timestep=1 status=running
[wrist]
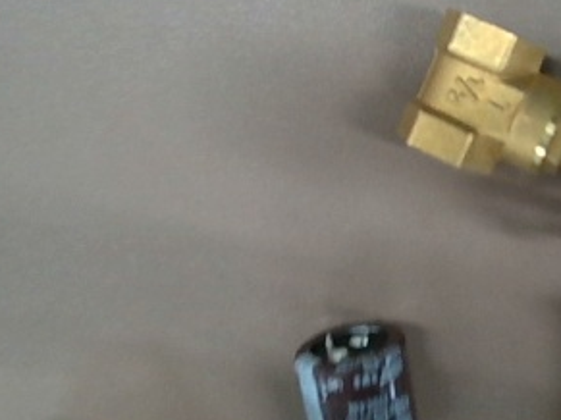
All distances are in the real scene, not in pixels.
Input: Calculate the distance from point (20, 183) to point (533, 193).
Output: about 142 mm
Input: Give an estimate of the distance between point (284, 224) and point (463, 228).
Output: about 50 mm
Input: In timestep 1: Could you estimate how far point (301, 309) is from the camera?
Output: about 216 mm
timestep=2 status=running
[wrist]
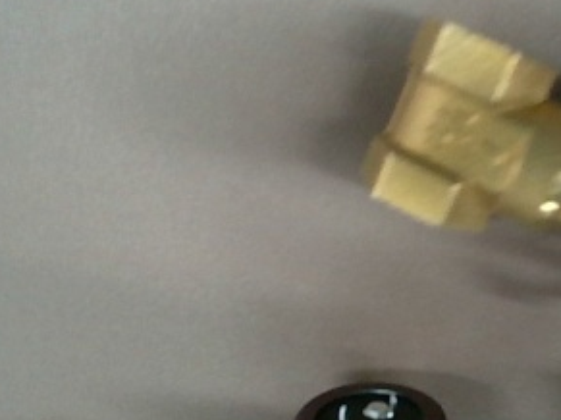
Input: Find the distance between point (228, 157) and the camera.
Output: about 163 mm
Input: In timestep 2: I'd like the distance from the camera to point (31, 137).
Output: about 169 mm
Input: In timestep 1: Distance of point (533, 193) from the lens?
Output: about 197 mm
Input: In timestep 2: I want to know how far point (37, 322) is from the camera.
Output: about 180 mm
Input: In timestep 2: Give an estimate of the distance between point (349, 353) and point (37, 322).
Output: about 71 mm
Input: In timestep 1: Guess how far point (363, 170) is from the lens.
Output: about 204 mm
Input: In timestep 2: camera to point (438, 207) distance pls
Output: about 136 mm
